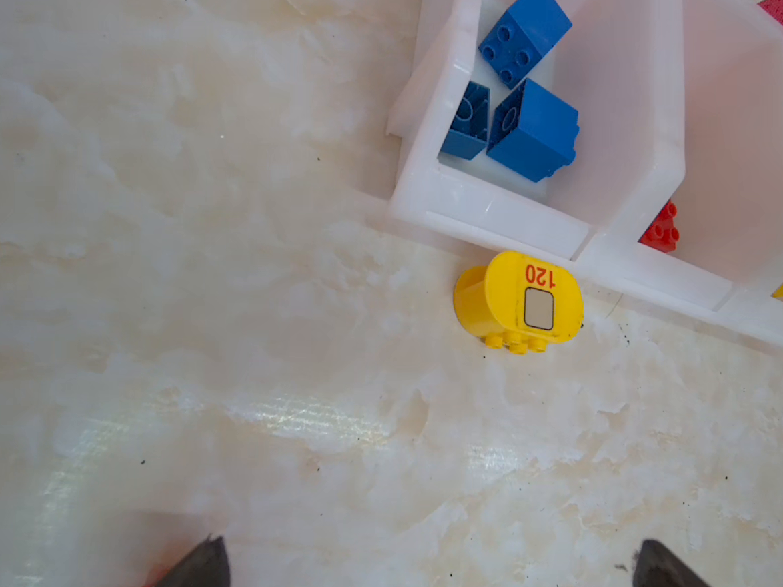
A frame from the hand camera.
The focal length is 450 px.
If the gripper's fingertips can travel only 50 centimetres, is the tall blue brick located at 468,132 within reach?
yes

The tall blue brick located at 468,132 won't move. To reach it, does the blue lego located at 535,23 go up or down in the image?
down

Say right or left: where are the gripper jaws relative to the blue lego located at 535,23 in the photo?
left

